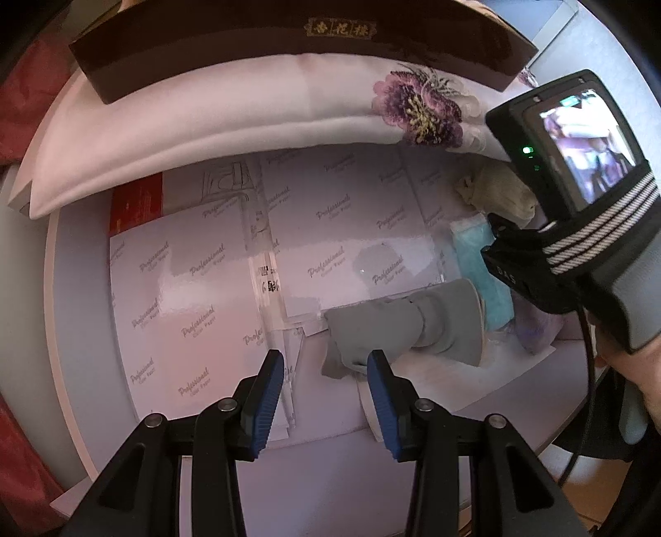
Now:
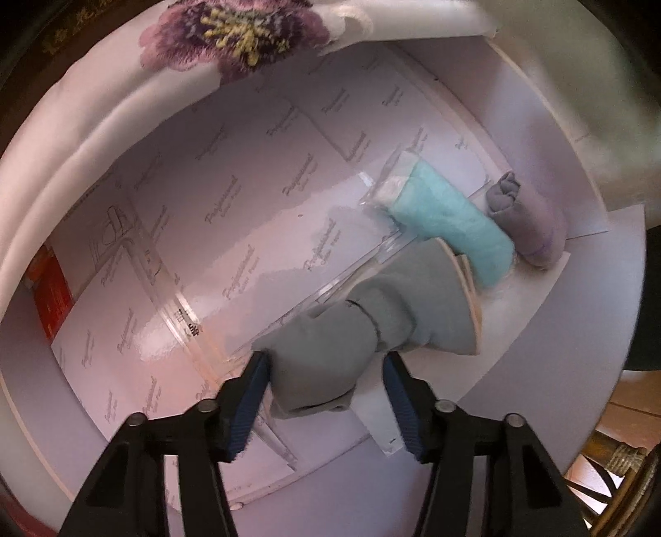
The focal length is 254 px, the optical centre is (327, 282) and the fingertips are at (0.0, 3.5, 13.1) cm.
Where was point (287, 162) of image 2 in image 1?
[386, 205]
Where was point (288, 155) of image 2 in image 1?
[388, 200]
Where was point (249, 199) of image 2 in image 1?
[353, 216]
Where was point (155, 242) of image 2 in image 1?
[269, 209]
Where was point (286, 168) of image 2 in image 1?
[384, 208]
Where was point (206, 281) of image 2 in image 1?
[298, 256]
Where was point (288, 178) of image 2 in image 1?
[383, 215]
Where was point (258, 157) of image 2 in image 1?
[369, 191]
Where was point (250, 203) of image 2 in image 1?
[353, 219]
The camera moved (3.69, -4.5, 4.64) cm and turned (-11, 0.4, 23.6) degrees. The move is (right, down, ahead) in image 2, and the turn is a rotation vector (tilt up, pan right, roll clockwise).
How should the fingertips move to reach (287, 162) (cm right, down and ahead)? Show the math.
Same point in image 1: (386, 205)
Lens distortion: too large to triangulate
Depth: about 14.8 cm
Right of the camera: about -2.5 cm
Down from the camera: about -7.7 cm
From the fingertips = (right, down, depth) - fingertips = (-2.5, -7.7, 14.8) - (0.0, 3.5, 13.1) = (-2.5, -11.2, 1.7) cm
Between the fingers? no
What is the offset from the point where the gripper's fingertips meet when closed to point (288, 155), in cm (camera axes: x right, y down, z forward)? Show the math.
Same point in image 1: (388, 200)
Lens distortion: too large to triangulate
Depth: about 14.8 cm
Right of the camera: about -2.5 cm
Down from the camera: about -8.2 cm
From the fingertips = (right, down, depth) - fingertips = (-2.5, -8.2, 14.8) - (0.0, 3.5, 13.1) = (-2.5, -11.7, 1.7) cm
Between the fingers? no
